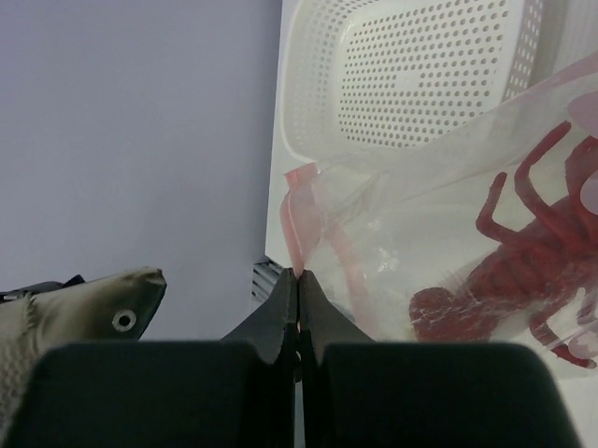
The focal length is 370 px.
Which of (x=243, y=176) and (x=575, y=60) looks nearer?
(x=575, y=60)

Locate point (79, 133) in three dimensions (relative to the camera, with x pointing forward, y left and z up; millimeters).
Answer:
(620, 382, 161)

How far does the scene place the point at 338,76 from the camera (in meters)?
0.581

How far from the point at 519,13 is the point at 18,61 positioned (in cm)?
66.8

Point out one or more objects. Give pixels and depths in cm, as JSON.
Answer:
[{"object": "white perforated basket", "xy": [420, 84], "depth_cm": 44.7}]

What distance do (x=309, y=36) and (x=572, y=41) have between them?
0.345 metres

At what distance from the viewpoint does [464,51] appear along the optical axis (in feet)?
1.288

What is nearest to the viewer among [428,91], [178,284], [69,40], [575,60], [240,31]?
[575,60]

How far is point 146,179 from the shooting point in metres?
0.698

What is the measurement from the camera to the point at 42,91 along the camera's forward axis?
578mm

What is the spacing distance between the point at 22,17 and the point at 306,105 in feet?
1.457

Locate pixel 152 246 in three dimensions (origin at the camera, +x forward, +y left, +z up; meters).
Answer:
(0.738, 0.303, -0.038)

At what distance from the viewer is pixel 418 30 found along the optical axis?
443 millimetres

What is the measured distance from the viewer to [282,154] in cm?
74.8

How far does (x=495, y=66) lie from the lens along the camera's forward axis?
0.364 meters

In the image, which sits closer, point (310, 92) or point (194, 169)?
point (310, 92)

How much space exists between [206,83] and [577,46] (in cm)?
59.6

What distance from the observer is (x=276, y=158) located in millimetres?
773
